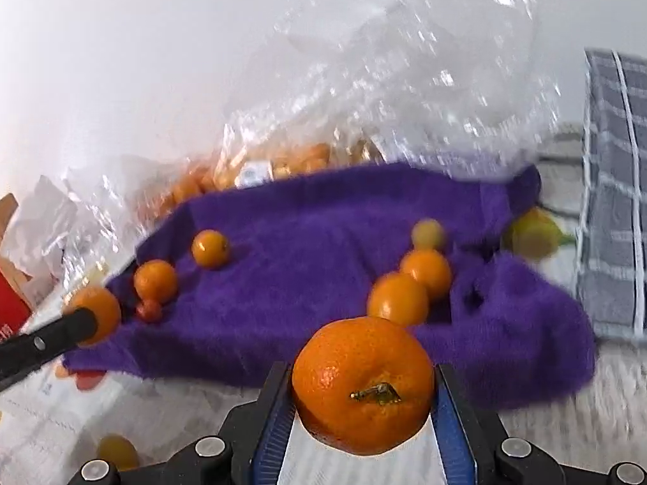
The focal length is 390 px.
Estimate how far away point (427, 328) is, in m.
0.174
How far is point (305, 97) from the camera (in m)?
0.446
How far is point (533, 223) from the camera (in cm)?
27.9
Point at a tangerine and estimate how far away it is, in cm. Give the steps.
Location: (364, 374)
Edges: (294, 396), (433, 376)
Apparent size = √((433 - 294)² + (396 - 376)²) = 140 px
Actual size ≈ 4.0 cm
Distance from the camera = focal length × actual size / apparent size = 390 × 4.0 / 140 = 11.1 cm
